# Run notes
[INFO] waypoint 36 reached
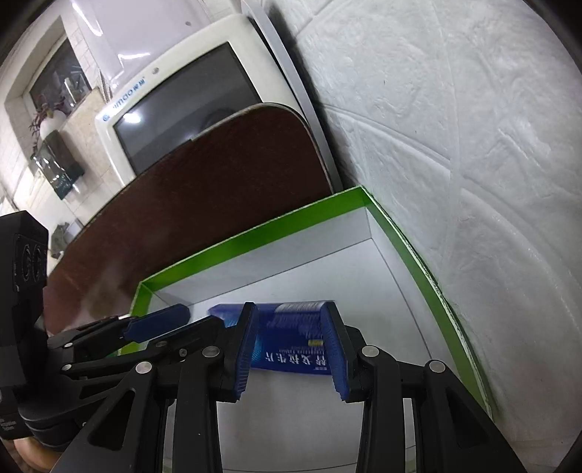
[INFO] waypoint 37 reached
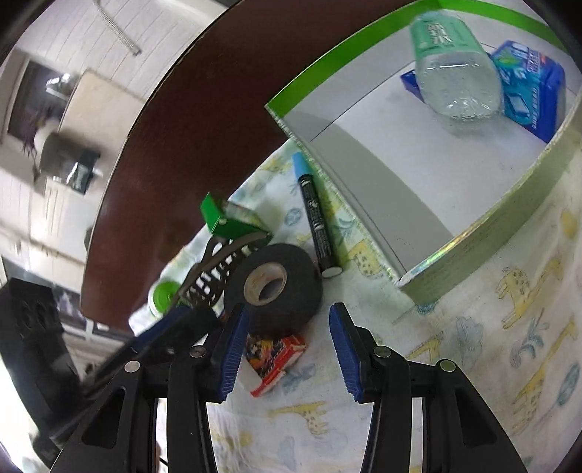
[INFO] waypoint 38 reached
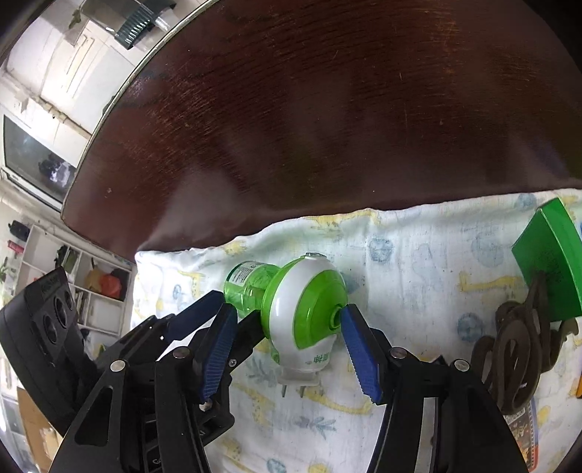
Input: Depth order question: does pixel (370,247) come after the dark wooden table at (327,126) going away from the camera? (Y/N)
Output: Y
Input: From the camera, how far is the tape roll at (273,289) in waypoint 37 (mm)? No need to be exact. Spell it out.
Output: One hundred fifty-five millimetres
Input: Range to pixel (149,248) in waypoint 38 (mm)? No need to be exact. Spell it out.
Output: Two hundred fifty-four millimetres
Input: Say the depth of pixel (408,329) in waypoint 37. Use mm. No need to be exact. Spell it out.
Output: One hundred six millimetres
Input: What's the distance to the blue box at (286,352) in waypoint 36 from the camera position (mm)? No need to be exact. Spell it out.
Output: One hundred forty-two millimetres
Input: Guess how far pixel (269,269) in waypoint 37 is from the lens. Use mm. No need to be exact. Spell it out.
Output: One hundred sixty-one millimetres
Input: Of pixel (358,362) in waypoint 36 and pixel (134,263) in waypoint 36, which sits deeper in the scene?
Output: Pixel (134,263) in waypoint 36
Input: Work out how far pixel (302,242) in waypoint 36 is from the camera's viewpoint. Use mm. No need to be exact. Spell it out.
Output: Two hundred twenty-seven millimetres
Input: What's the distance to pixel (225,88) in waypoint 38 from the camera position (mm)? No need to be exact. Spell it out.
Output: Seventy-nine millimetres
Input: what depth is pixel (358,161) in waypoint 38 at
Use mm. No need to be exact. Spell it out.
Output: One hundred ten millimetres
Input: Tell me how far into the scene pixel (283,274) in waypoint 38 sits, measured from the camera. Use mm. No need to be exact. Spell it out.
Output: One hundred seventeen millimetres
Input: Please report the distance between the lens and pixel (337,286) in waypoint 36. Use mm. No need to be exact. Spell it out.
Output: Two hundred twelve millimetres
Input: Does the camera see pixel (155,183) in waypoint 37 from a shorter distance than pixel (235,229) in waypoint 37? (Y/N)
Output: N
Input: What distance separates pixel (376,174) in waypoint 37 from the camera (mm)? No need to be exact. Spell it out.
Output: One hundred sixty-one millimetres
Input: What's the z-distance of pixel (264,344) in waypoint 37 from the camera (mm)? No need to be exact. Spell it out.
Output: One hundred forty-four millimetres
